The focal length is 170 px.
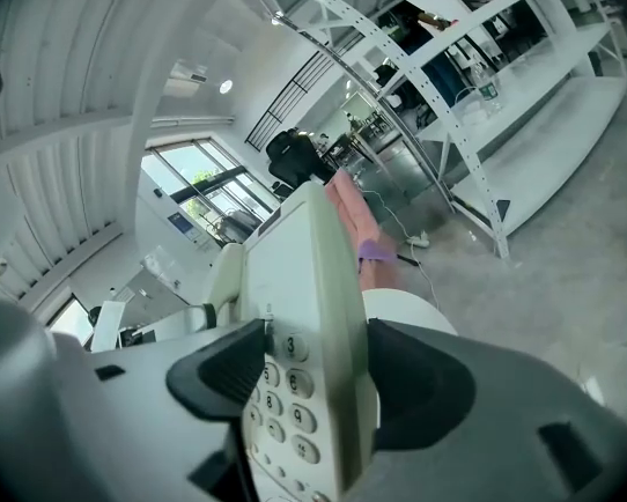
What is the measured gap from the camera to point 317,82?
4377 millimetres

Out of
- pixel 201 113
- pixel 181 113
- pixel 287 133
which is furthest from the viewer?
pixel 201 113

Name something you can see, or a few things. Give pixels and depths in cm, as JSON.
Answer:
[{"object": "number keys", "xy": [292, 389], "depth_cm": 8.4}]

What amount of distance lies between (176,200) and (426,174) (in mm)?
4467

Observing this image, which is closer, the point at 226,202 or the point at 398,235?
the point at 398,235

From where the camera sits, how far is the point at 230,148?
5.114 metres

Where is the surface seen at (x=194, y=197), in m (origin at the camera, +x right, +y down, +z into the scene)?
(-2.934, -1.278, 3.676)

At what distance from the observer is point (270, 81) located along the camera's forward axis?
428.4 centimetres

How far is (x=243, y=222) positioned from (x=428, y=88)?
12.558 ft

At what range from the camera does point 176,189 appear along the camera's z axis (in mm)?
3334

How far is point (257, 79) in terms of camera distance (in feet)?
13.723

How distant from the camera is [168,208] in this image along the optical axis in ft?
8.988

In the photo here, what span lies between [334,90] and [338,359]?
713.4 cm

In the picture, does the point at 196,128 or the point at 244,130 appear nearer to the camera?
the point at 196,128

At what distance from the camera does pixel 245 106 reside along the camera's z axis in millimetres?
4916

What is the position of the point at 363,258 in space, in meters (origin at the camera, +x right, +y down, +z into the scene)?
(0.193, 0.030, 0.654)

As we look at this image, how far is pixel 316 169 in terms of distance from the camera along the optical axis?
5.298ft

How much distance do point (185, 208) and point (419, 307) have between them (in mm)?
4426
